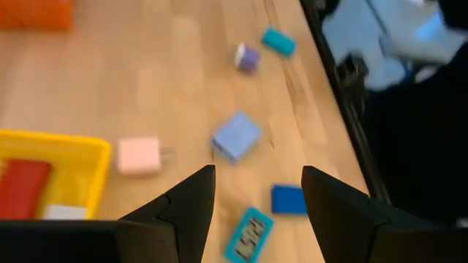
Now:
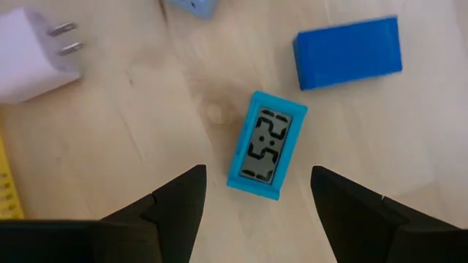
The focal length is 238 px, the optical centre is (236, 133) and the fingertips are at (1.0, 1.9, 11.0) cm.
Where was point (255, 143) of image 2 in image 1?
[245, 235]
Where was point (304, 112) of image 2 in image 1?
[272, 223]
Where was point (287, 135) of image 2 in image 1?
[261, 235]
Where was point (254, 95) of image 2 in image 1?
[250, 208]
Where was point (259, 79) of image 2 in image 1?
[251, 202]
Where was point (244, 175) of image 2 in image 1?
[235, 252]
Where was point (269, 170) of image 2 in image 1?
[249, 254]
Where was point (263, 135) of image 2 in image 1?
[250, 231]
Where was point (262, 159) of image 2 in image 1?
[246, 246]
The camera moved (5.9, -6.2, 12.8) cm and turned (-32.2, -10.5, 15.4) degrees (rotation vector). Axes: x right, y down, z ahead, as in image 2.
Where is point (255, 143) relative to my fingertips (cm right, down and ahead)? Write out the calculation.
In image 1: (245, 235)
Lens distortion: small
Corrected for the turn = (245, 235) rotated by (32.2, 10.5, -15.4) degrees = (296, 86)
Parallax in y = 86 − 143 = -57 px
Pixels from centre = 86 − 133 = -47 px
Depth = (focal length × move down − pixels from centre × move ahead) / parallax = (238 × (-6.2) − (-47) × 12.8) / (-57) = (-1475.6 − (-601.6)) / (-57) = -874 / (-57) = 15.3 cm
Right of the camera = (x − centre x) × depth / focal length = (255 − 236) × 15.3 / 238 = 1.2 cm
Down from the camera = (y − centre y) × depth / focal length = (143 − 133) × 15.3 / 238 = 0.6 cm
Offset = (right, down, depth) − fingertips = (1.2, 0.6, 15.3) − (1.0, 1.9, 11.0) = (0.2, -1.3, 4.3) cm
Between the fingers? no
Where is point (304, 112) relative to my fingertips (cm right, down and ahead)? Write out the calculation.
In image 1: (272, 223)
Lens distortion: small
Corrected for the turn = (272, 223) rotated by (32.2, 10.5, -15.4) degrees = (322, 68)
Parallax in y = 68 − 112 = -44 px
Pixels from centre = 68 − 133 = -65 px
Depth = (focal length × move down − pixels from centre × move ahead) / parallax = (238 × (-6.2) − (-65) × 12.8) / (-44) = (-1475.6 − (-832)) / (-44) = -643.6 / (-44) = 14.6 cm
Right of the camera = (x − centre x) × depth / focal length = (304 − 236) × 14.6 / 238 = 4.2 cm
Down from the camera = (y − centre y) × depth / focal length = (112 − 133) × 14.6 / 238 = -1.3 cm
Offset = (right, down, depth) − fingertips = (4.2, -1.3, 14.6) − (1.0, 1.9, 11.0) = (3.2, -3.2, 3.6) cm
Between the fingers? no
